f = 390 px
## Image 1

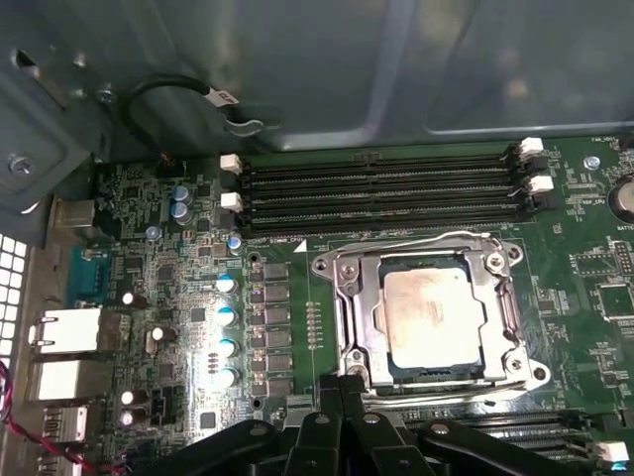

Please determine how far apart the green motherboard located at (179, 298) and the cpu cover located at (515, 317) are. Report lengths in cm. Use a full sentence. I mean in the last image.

A straight line from the green motherboard located at (179, 298) to the cpu cover located at (515, 317) would be 15.5 cm long.

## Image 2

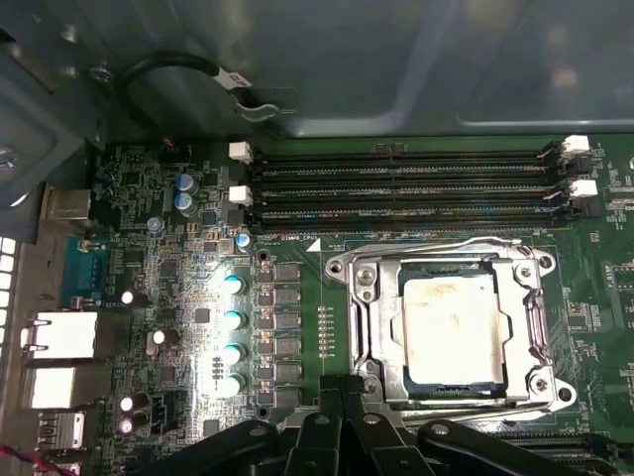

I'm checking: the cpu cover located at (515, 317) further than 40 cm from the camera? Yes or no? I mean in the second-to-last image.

No.

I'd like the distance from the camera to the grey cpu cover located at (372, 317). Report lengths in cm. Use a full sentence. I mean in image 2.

The grey cpu cover located at (372, 317) is at a depth of 16.6 cm.

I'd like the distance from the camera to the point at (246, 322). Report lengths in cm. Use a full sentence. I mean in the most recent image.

The distance from the camera to the point at (246, 322) comes out to 17.1 cm.

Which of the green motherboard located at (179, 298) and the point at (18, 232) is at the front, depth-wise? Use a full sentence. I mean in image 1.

Of the point at (18, 232) and the green motherboard located at (179, 298), the one nearer the lens is the point at (18, 232).

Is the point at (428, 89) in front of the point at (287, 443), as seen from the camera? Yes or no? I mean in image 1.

No.

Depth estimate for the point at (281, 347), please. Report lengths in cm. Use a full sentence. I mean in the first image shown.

The picture puts the point at (281, 347) at a depth of 17.6 cm.

